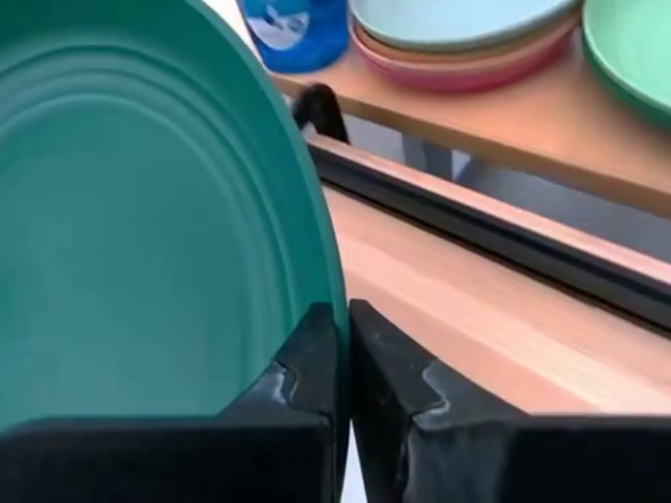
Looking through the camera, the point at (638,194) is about 12 in away.
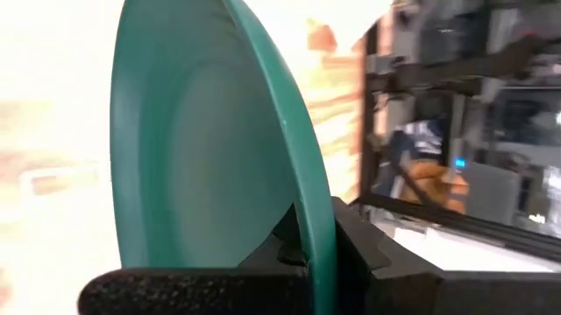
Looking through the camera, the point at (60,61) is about 12 in away.
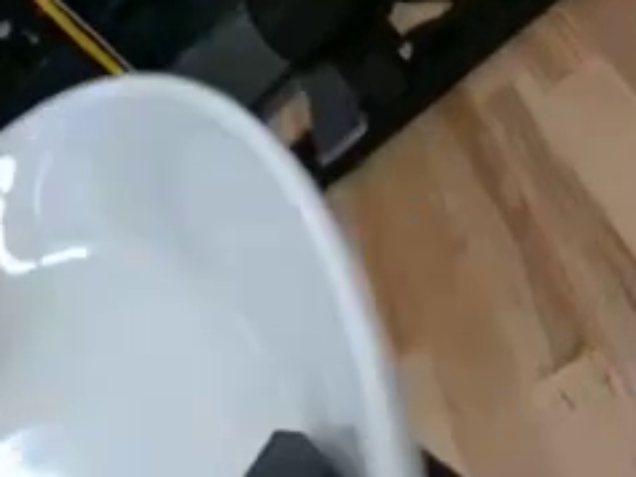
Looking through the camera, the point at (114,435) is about 7 in away.
